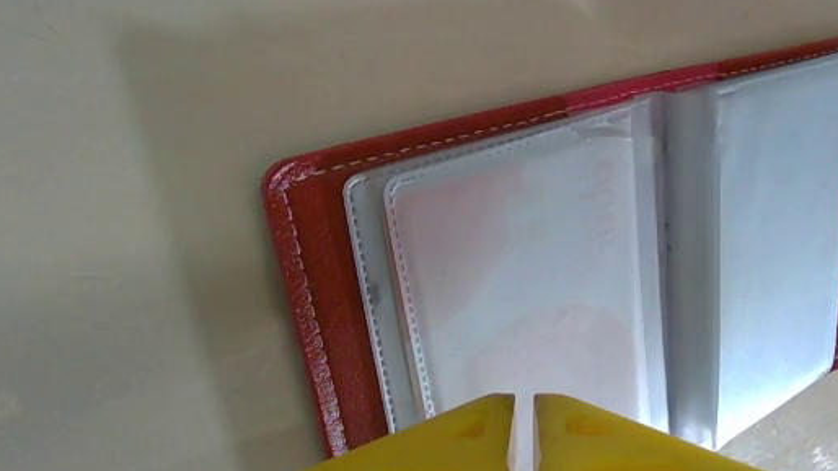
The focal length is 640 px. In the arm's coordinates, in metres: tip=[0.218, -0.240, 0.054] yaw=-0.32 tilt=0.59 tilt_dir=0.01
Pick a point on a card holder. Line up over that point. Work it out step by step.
Card holder: at (315, 271)
Where the gripper would land: (438, 343)
Error right in the image ≈ -0.020 m
Error up in the image ≈ 0.018 m
Image right, in the arm's axes = (cos(yaw), sin(yaw)) = (cos(-0.32), sin(-0.32)) = (0.949, -0.315)
Image up, in the arm's axes = (-sin(yaw), cos(yaw)) = (0.315, 0.949)
Move = error right × image right + error up × image up = -0.020 × (0.949, -0.315) + 0.018 × (0.315, 0.949) = (-0.013, 0.023) m
Target = tip + move = (0.218, -0.240) + (-0.013, 0.023) = (0.205, -0.217) m
Distance to move = √((-0.013)² + 0.023²) = 0.026 m
Lined up to begin with (within 0.02 m)? 0.026 ≥ 0.02, so no
